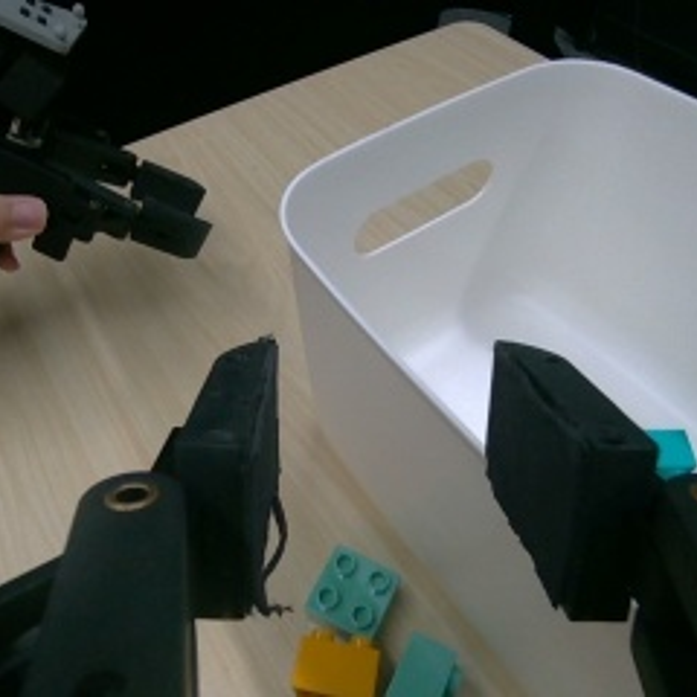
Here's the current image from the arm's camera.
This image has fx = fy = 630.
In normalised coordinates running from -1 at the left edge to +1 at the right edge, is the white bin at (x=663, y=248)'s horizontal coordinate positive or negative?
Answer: positive
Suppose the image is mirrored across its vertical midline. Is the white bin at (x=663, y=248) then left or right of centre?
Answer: left
